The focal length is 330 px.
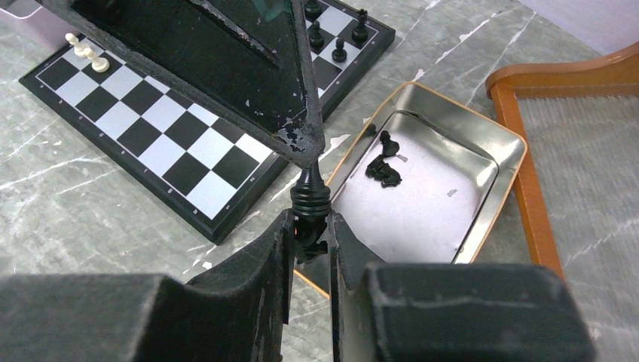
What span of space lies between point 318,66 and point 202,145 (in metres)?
0.140

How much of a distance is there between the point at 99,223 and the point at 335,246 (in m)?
0.287

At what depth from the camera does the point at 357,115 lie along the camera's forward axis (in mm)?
331

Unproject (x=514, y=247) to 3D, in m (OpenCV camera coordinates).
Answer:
(0.163, 0.059, 0.280)

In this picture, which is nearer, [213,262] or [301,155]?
[301,155]

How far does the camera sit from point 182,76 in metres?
0.095

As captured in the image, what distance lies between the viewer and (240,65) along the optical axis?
0.100 metres

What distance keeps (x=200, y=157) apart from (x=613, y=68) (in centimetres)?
38.7

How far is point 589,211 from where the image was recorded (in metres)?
0.290

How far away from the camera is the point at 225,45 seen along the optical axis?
9.7 centimetres

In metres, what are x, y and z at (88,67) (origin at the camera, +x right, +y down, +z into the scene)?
(-0.248, -0.117, 0.339)

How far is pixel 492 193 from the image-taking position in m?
0.286

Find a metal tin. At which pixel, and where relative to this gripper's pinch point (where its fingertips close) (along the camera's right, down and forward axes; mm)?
(482, 162), offset (153, -34, 156)

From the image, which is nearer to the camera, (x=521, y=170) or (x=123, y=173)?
(x=521, y=170)

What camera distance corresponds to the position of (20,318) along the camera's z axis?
0.031m

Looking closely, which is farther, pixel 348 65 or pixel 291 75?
pixel 348 65

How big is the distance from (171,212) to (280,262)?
0.242 meters

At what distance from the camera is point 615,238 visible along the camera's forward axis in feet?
0.920
